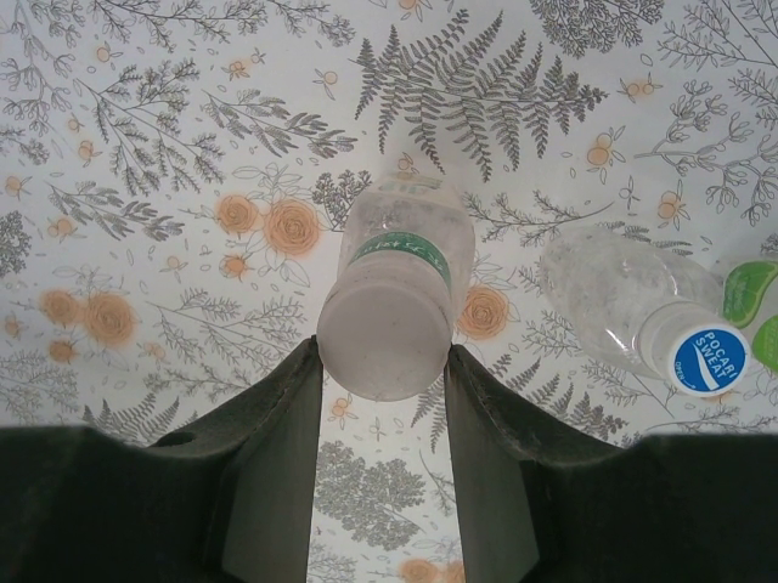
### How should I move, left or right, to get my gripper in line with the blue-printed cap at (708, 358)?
Right

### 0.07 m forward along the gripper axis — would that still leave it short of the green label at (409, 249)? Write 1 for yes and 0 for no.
0

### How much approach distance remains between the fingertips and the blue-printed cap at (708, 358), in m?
0.01 m

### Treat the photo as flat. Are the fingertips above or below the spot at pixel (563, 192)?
Below

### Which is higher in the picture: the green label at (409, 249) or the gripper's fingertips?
The green label at (409, 249)

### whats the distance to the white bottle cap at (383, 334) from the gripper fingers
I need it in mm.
15 mm

